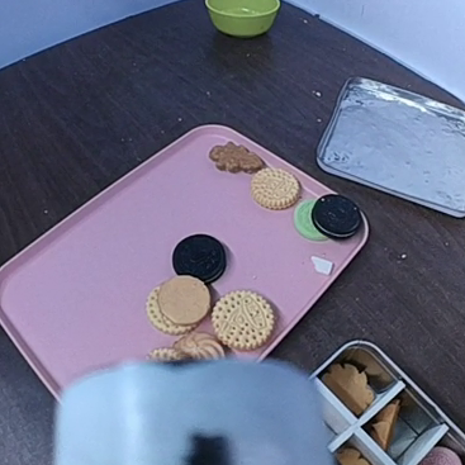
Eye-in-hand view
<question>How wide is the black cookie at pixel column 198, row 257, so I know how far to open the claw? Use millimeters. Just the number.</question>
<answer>46</answer>
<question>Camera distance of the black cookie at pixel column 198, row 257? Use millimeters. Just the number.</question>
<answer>363</answer>
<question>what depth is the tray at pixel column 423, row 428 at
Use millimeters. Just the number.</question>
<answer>252</answer>
